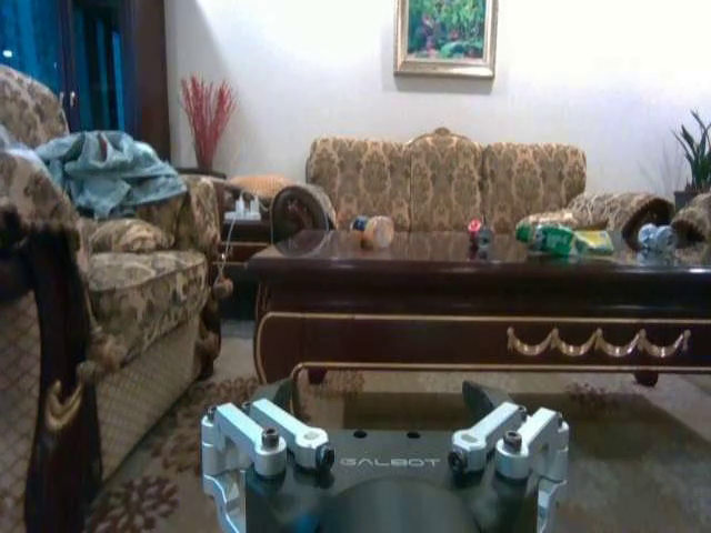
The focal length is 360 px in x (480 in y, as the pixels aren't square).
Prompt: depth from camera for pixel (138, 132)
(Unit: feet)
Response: 8.0 ft

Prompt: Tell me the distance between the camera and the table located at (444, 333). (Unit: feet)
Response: 2.9 ft

